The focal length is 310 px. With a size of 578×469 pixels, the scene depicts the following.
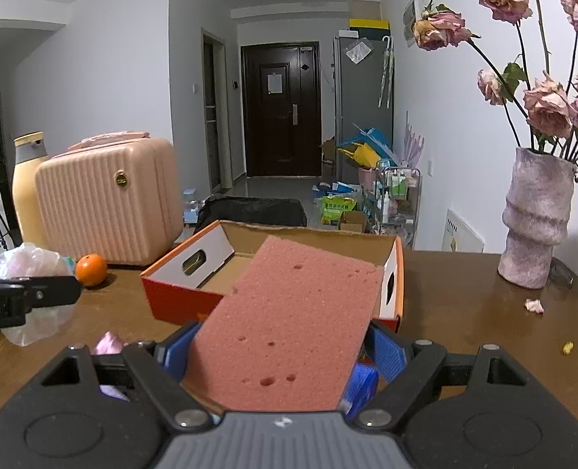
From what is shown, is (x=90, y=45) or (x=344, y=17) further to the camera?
(x=344, y=17)

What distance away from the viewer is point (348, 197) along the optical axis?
2736 millimetres

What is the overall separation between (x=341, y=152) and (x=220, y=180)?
1.918m

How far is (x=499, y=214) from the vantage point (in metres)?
0.906

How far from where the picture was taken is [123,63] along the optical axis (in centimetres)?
232.2

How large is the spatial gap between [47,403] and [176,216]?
58.2 centimetres

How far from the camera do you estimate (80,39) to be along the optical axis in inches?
87.38

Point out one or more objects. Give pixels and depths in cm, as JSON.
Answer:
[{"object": "pink sponge", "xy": [296, 319], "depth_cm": 12.5}]

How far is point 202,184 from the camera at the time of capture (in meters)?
3.372

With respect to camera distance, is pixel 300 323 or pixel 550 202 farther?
pixel 550 202

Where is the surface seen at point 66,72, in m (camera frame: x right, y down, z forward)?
(-2.342, -1.776, 2.359)

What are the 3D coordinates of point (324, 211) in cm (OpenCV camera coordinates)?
(31.1, -20.3, 272.5)

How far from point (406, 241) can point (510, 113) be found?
4.447ft

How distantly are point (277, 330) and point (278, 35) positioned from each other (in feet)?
16.148

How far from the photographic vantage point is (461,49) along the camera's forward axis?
1.064 m

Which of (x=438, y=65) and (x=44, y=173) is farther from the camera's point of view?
(x=438, y=65)

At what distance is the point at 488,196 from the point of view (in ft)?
3.262

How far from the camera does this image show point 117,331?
14.77 inches
